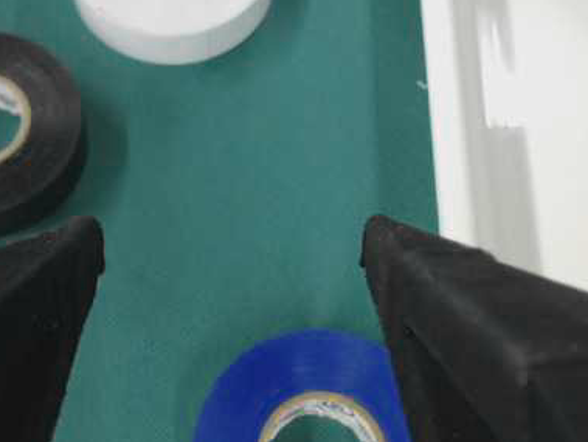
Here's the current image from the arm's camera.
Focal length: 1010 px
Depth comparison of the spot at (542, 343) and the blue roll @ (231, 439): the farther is the blue roll @ (231, 439).
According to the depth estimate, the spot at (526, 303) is 109 mm from the camera.
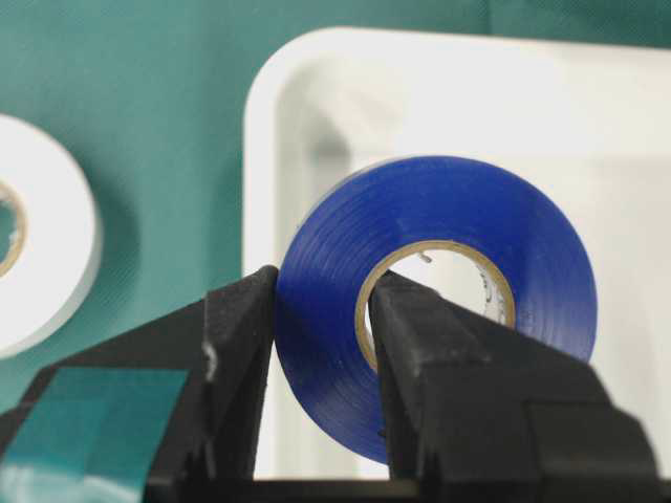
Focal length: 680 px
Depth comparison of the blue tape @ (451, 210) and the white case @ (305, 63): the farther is the white case.
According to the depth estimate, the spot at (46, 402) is 80 mm from the camera.
